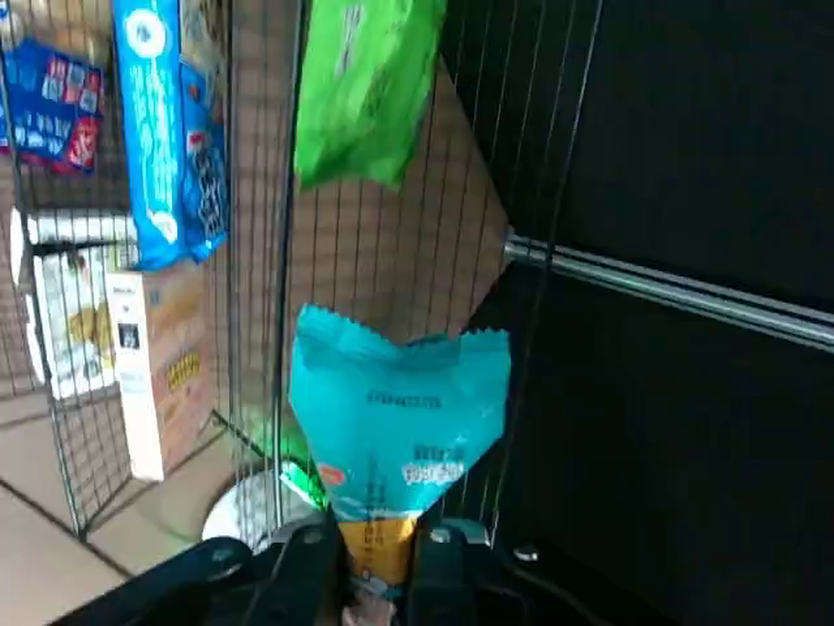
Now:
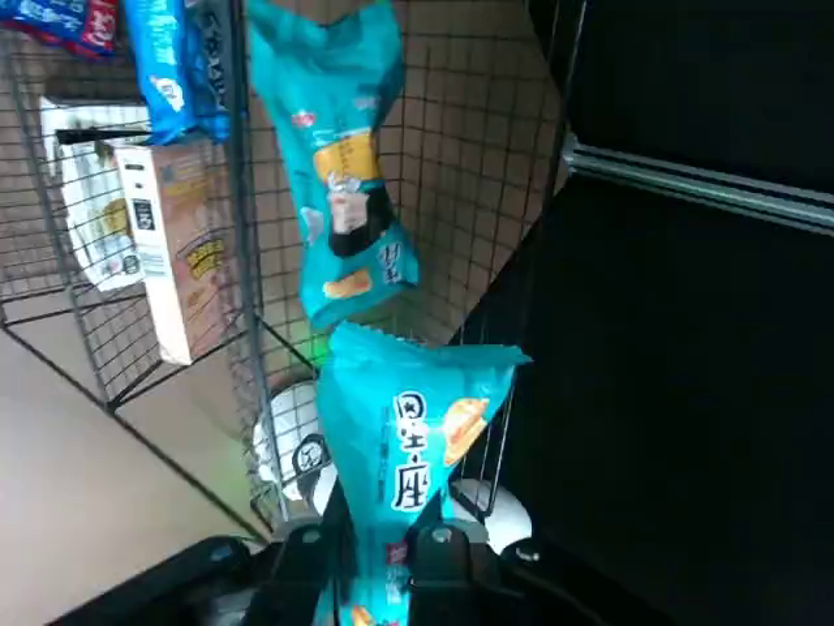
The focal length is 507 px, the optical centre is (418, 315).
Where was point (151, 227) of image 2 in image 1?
[135, 347]
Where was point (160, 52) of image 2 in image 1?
[158, 190]
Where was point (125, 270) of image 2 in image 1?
[87, 375]
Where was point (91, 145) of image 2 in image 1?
[64, 256]
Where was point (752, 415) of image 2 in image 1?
[685, 490]
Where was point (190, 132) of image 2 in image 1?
[179, 258]
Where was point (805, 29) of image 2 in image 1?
[699, 161]
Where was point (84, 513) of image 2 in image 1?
out of view
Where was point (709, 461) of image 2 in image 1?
[651, 536]
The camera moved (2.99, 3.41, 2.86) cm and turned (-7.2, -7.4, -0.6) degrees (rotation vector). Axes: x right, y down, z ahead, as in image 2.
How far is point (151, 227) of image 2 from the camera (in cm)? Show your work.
In image 1: (135, 347)
Lens distortion: small
Without the rotation = (135, 347) rotated by (7.2, 7.4, 0.6) degrees = (216, 281)
Parallax in x = 216 - 151 = 65 px
Pixels from centre = 216 - 418 = -202 px
Depth = (focal length * move right - pixels from centre * move ahead) / parallax = (507 * 2.99 - (-202) * 2.86) / 65 = (1515.93 - (-577.72)) / 65 = 2093.65 / 65 = 32.2 cm
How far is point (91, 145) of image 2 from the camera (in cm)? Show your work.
In image 1: (64, 256)
Lens distortion: small
Without the rotation = (64, 256) rotated by (7.2, 7.4, 0.6) degrees = (148, 194)
Parallax in x = 148 - 91 = 57 px
Pixels from centre = 148 - 418 = -270 px
Depth = (focal length * move right - pixels from centre * move ahead) / parallax = (507 * 2.99 - (-270) * 2.86) / 57 = (1515.93 - (-772.2)) / 57 = 2288.13 / 57 = 40.1 cm
